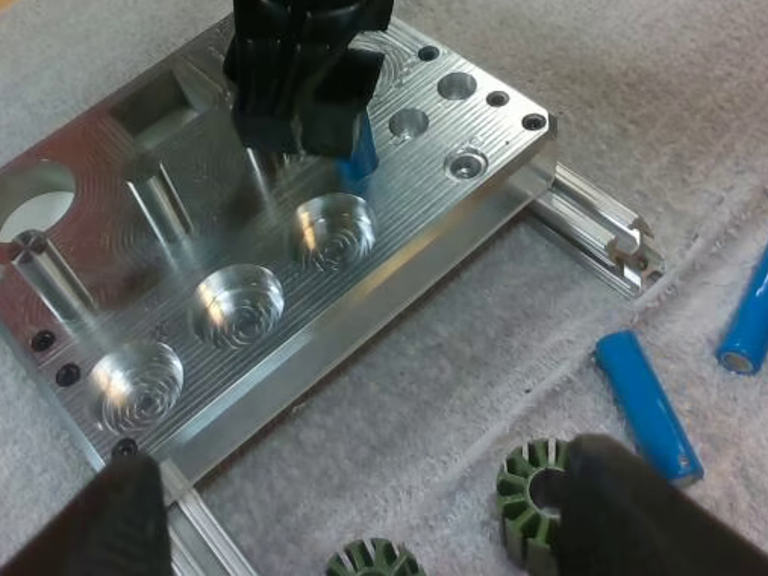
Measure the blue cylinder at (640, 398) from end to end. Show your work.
Actual size ≈ 6.6 cm
Edge pixels: (609, 335), (684, 485)
Size in pixels = sqrt((684 - 609)^2 + (485 - 335)^2) = 168 px
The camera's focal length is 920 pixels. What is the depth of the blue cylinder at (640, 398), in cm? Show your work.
Distance from the camera = focal length * actual size / size in pixels = 920 * 6.6 / 168 = 36.1 cm
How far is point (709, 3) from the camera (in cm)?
51.2
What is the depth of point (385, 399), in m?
0.408
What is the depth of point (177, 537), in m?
0.365
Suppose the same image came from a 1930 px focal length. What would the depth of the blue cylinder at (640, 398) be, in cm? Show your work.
Distance from the camera = focal length * actual size / size in pixels = 1930 * 6.6 / 168 = 75.8 cm
